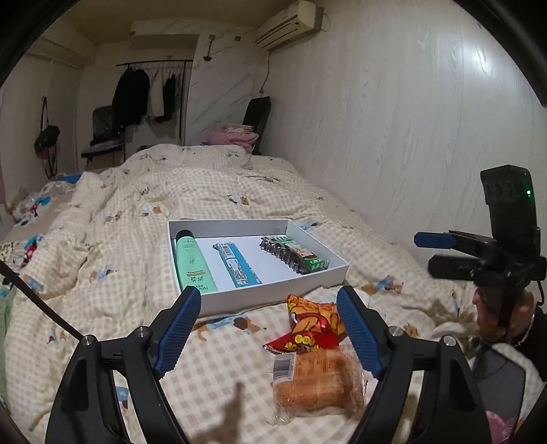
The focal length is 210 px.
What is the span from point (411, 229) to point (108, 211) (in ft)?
3.448

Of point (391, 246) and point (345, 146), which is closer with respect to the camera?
point (391, 246)

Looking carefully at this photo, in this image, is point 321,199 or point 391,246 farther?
point 321,199

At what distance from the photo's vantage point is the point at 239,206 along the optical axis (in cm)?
54.3

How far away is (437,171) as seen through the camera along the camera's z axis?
529 millimetres

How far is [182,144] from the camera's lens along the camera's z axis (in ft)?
6.755

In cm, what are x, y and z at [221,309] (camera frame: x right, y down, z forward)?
(-5.5, 8.9, 23.1)

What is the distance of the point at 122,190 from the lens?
0.630 metres

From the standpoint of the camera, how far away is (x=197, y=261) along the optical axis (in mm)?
290

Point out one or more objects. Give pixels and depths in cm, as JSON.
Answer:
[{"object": "rumpled checked duvet", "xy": [191, 191], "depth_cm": 52.1}, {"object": "blue packet", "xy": [237, 268], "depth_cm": 30.8}, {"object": "green packet", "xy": [301, 251], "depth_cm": 39.6}, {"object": "red-orange snack bag", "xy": [312, 324], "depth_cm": 18.9}, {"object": "wrapped bread", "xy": [316, 384], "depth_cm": 12.9}, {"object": "green tube", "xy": [193, 264], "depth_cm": 28.2}]

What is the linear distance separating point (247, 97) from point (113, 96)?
1.635 m

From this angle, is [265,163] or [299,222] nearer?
[299,222]

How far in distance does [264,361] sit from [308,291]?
0.135 m

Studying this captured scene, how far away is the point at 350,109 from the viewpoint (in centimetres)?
83.4

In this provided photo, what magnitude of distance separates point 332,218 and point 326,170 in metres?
0.410

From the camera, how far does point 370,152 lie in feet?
2.600

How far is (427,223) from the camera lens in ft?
1.948

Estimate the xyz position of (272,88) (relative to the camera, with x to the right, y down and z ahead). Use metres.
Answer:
(0.037, -1.231, 1.492)
